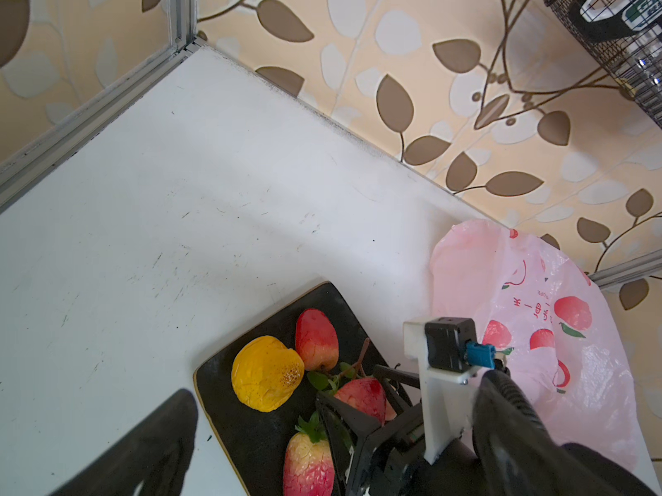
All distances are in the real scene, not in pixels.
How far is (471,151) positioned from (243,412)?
0.630 m

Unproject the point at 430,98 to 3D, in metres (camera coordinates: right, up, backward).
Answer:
(0.201, 0.280, -0.549)

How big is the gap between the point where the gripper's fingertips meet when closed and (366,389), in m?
0.198

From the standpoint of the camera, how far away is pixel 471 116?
21.83 inches

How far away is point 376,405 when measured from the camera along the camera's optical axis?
0.878ft

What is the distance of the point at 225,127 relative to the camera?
47.1 cm

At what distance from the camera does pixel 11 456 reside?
22.9 cm

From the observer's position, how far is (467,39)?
46.5 centimetres

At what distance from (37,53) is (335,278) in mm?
454

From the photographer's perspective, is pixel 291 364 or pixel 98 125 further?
pixel 98 125

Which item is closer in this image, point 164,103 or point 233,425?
point 233,425

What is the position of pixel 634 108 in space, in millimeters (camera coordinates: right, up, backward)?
(538, 232, -477)

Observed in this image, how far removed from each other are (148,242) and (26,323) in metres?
0.122

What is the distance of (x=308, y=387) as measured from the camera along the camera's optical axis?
333 mm

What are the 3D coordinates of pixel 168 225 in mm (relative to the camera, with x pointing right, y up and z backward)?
(-208, 26, -360)

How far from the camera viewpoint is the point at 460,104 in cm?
54.3

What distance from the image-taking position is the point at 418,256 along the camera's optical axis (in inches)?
20.60

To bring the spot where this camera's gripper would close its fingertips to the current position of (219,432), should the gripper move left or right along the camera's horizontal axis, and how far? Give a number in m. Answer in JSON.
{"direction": "left", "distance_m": 0.109}

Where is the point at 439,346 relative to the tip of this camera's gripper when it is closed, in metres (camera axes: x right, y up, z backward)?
(0.075, -0.014, -0.098)

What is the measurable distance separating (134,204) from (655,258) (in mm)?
1123

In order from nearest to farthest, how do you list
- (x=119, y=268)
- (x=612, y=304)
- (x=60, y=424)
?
(x=60, y=424), (x=119, y=268), (x=612, y=304)

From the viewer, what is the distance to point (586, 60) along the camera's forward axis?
0.447 m

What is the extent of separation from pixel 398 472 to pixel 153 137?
1.557 feet

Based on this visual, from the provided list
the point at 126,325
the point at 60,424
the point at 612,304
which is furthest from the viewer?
the point at 612,304

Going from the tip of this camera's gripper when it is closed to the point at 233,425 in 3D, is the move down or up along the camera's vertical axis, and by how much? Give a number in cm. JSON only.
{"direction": "down", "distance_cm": 11.6}

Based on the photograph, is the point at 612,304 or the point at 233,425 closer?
the point at 233,425

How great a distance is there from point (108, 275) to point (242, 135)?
284 millimetres
